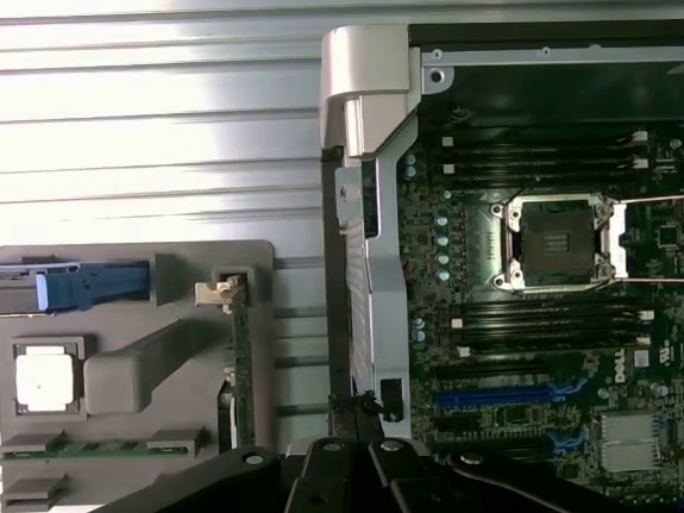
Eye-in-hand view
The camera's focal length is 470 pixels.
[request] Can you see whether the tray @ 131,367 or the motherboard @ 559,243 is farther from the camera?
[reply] That would be the motherboard.
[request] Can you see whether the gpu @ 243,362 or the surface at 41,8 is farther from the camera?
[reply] That would be the surface at 41,8.
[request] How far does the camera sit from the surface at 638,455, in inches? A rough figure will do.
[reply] Around 14 in.
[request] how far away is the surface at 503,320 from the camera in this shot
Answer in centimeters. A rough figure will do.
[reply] 36 cm, roughly.
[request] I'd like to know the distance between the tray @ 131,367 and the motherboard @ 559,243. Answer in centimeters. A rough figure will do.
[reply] Just about 31 cm.
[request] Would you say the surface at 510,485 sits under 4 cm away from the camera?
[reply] No.
